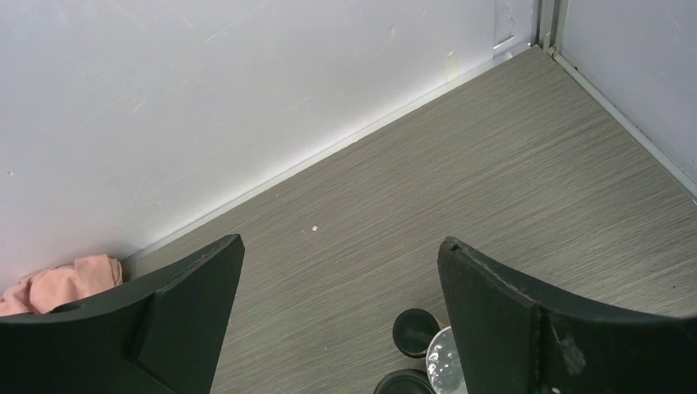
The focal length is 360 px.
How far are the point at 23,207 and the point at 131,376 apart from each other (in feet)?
1.936

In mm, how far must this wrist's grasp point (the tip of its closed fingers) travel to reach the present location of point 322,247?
350

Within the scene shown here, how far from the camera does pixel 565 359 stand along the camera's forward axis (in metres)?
0.064

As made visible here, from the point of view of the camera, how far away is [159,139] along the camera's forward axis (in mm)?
477

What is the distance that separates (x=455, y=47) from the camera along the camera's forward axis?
491 mm

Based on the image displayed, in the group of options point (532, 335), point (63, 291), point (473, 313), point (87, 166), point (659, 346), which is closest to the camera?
point (659, 346)

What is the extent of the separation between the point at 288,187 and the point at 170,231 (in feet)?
0.811

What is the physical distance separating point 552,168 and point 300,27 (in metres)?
0.337

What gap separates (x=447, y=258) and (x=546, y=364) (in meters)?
0.067

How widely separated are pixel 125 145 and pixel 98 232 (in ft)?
0.694

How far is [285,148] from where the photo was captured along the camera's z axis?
1.823ft

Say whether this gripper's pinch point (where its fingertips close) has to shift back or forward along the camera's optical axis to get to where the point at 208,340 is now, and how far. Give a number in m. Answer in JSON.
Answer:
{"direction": "back", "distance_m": 0.035}

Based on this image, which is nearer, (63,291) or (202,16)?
(202,16)

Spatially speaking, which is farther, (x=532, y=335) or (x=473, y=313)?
(x=473, y=313)

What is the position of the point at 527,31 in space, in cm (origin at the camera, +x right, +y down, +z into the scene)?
(25.9, -24.0, 49.8)

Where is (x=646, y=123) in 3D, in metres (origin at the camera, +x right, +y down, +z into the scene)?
(0.344, -0.089, 0.400)

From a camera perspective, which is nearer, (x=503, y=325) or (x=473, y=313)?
(x=503, y=325)

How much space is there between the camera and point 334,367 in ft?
1.387

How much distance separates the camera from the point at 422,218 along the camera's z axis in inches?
17.92

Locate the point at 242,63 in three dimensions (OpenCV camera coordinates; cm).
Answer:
(-12.1, -16.4, 42.1)

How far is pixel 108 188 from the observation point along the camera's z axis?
517 millimetres

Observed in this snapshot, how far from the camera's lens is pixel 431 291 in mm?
414

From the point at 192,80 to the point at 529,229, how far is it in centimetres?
42.8

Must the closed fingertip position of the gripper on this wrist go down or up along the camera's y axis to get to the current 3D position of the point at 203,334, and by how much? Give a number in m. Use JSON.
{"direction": "down", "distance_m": 0.024}

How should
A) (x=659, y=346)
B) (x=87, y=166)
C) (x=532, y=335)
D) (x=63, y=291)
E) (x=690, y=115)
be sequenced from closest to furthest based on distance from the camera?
(x=659, y=346) → (x=532, y=335) → (x=690, y=115) → (x=87, y=166) → (x=63, y=291)

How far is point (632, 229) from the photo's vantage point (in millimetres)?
361

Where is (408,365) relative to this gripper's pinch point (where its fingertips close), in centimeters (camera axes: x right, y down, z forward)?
(7.5, 16.4, 24.2)
